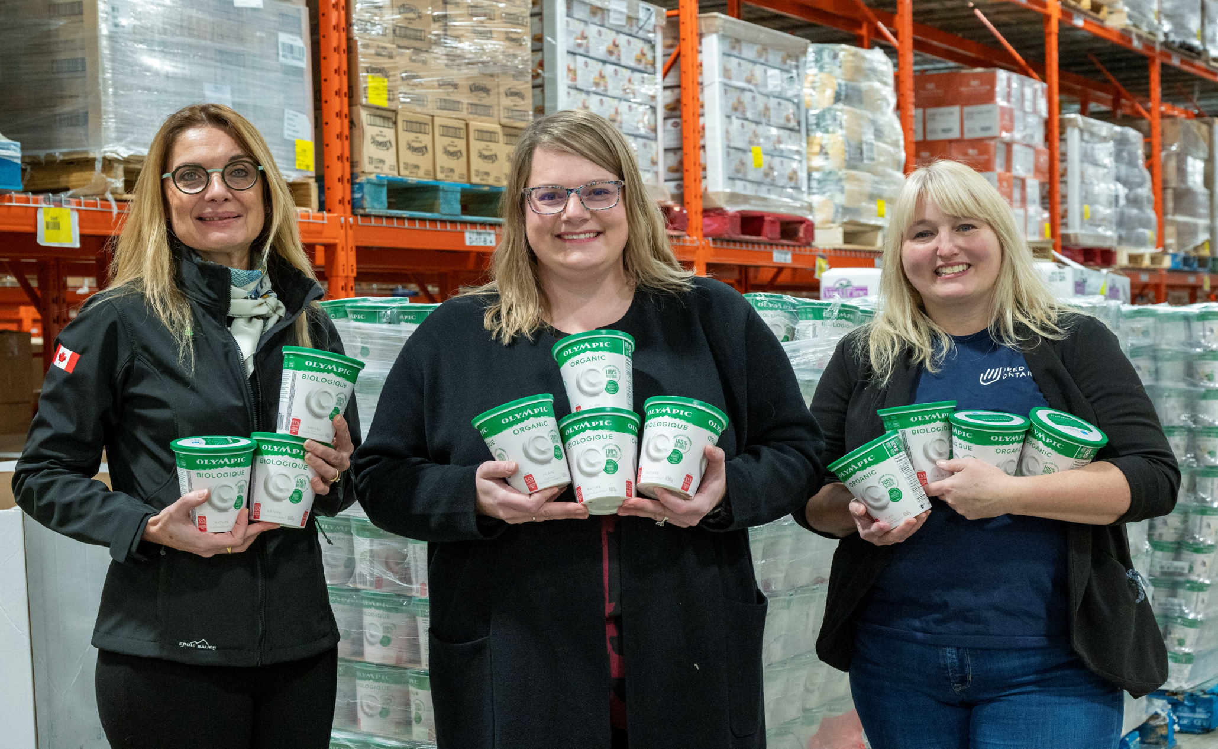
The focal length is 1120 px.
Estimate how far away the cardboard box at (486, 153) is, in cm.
507.4
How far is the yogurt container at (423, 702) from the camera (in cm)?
324.6
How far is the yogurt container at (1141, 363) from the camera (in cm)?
489.8
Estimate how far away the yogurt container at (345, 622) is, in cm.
336.5
